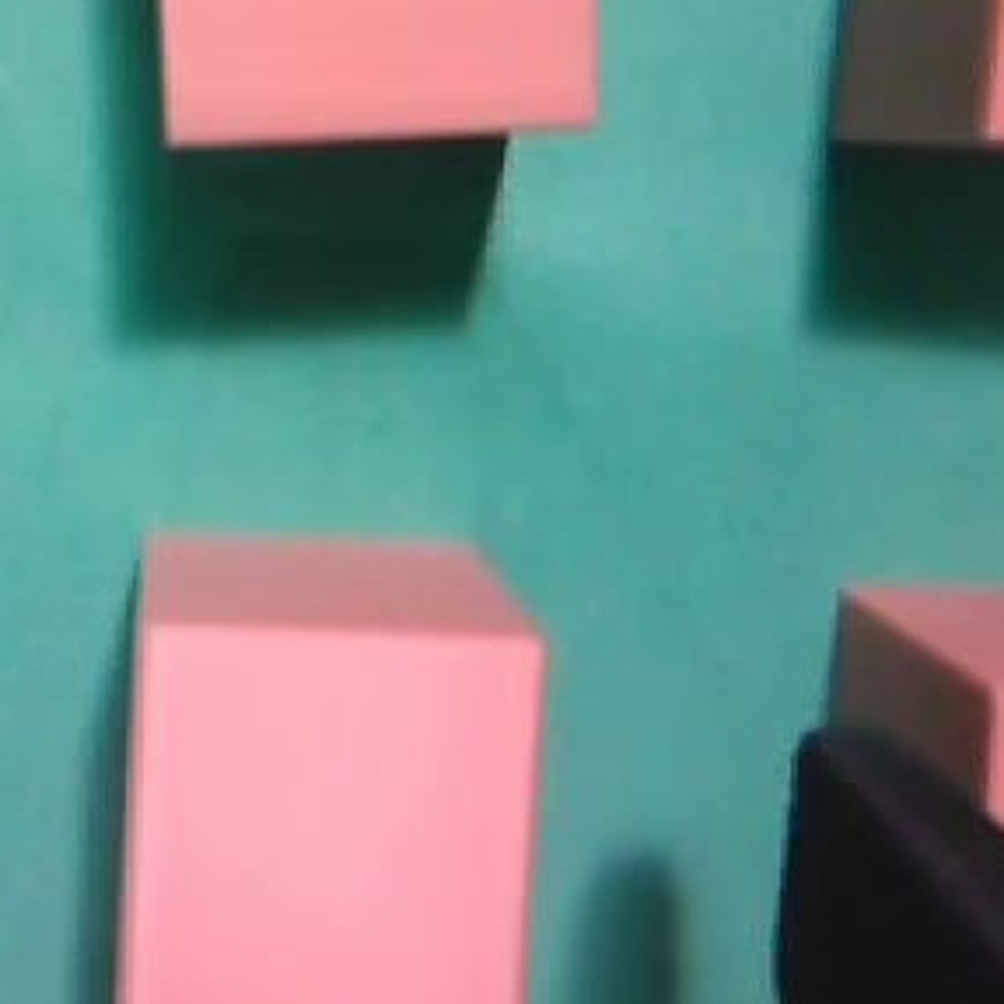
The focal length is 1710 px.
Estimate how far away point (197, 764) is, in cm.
12.8
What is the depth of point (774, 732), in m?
0.160
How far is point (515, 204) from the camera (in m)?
0.152
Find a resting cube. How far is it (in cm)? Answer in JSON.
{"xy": [334, 774], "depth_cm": 12.8}
